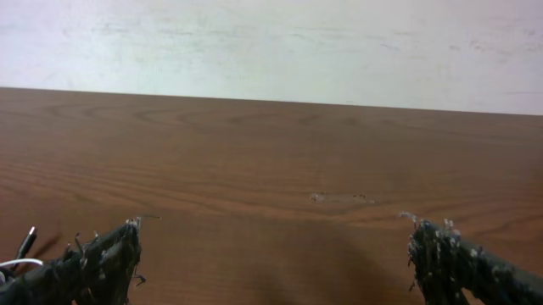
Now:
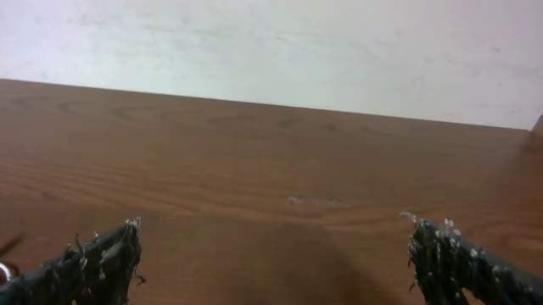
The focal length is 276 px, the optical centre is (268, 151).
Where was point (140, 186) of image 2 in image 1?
[165, 187]
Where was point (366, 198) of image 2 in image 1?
[391, 194]
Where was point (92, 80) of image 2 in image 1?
[117, 86]
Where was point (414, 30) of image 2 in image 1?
[437, 18]
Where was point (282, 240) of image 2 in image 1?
[305, 237]
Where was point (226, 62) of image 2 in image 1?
[243, 61]
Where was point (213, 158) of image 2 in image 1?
[234, 157]
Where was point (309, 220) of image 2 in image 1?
[332, 217]
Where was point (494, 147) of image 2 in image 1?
[530, 137]
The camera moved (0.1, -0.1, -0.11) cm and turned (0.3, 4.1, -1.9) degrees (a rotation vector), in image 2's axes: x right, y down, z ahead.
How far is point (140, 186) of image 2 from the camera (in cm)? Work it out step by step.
In image 1: (165, 187)
Lens distortion: small
With the camera's turn undone = (165, 187) rotated by (-0.3, -4.1, 1.9) degrees = (141, 186)
Disparity in x = 141 - 140 = 1 px, too small to triangulate
Estimated depth: about 36.0 cm
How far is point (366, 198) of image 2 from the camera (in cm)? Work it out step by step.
In image 1: (391, 194)
Lens distortion: small
With the camera's turn undone = (391, 194) rotated by (-0.3, -4.1, 1.9) degrees = (367, 198)
Disparity in x = 367 - 366 = 1 px, too small to triangulate
Estimated depth: about 37.3 cm
